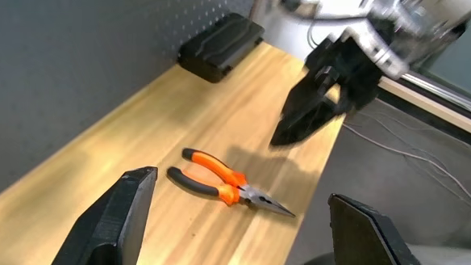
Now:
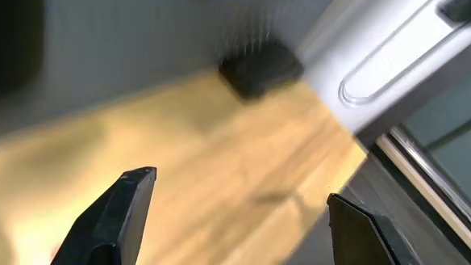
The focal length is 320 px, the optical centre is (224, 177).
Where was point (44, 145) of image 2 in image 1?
[37, 187]
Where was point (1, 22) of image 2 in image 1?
out of view
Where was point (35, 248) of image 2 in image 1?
out of view
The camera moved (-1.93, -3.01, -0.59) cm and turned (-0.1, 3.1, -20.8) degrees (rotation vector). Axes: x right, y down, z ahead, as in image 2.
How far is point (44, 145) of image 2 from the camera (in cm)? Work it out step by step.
Match in image 1: (37, 187)
Lens distortion: small
With the camera's turn undone = (37, 187) rotated by (0.1, -3.1, 20.8) degrees = (22, 114)
Shift in y = 114 − 145 = -31 px
Pixels from centre = 114 − 177 = -63 px
Depth = (focal length × move down − pixels from centre × move ahead) ÷ shift = (320 × (-3.01) − (-63) × (-0.59)) ÷ (-31) = (-963.2 − 37.17) ÷ (-31) = -1000.37 ÷ (-31) = 32.3 cm
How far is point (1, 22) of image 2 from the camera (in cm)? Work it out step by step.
Match in image 1: out of view, so can't triangulate
Depth ≈ 21.5 cm
